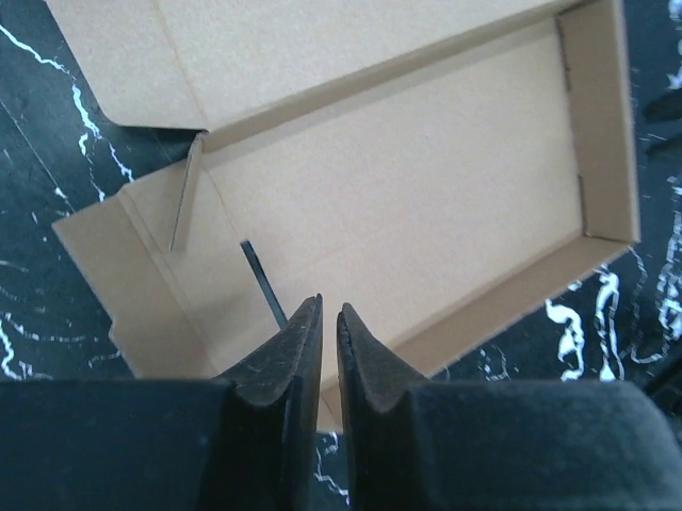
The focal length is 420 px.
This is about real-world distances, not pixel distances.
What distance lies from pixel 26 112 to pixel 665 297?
1.341 ft

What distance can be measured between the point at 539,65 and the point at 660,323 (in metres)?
0.237

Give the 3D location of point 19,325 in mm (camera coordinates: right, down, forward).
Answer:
(-119, 25, 157)

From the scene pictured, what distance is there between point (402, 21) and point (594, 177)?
15.7cm

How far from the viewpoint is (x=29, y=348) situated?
160 millimetres

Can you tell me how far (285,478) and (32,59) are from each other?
15.7 centimetres

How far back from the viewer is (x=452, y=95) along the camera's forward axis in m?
0.201

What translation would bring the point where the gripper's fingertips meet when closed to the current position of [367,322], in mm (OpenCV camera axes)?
(19, 14, 65)

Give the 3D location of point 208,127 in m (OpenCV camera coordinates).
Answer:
(-0.041, -0.043, 0.137)

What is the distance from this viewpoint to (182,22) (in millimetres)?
126

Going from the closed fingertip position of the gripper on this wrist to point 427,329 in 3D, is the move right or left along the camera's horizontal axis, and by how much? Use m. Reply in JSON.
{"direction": "right", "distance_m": 0.054}

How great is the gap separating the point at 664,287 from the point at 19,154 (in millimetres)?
403

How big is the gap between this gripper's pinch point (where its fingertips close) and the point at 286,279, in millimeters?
49

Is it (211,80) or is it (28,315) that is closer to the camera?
(211,80)

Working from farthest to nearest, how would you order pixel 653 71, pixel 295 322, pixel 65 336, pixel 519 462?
1. pixel 653 71
2. pixel 65 336
3. pixel 295 322
4. pixel 519 462

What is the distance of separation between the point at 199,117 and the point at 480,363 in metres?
0.212

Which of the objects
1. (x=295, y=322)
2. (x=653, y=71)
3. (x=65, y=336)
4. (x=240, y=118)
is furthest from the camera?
(x=653, y=71)

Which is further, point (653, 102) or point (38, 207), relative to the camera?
point (653, 102)

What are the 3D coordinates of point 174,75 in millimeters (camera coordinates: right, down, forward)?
(-49, -57, 128)

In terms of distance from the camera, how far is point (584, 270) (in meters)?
0.230

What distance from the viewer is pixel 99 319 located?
6.58 inches

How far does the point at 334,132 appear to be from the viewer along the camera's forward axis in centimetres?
18.5

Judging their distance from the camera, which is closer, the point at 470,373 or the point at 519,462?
the point at 519,462

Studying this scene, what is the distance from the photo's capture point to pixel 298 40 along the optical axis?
0.140 meters

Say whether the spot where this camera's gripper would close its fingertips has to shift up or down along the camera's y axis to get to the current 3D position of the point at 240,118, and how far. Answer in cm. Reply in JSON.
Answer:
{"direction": "up", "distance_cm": 6.6}

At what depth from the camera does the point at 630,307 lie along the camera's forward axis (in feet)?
0.992

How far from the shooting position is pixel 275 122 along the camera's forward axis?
172 millimetres
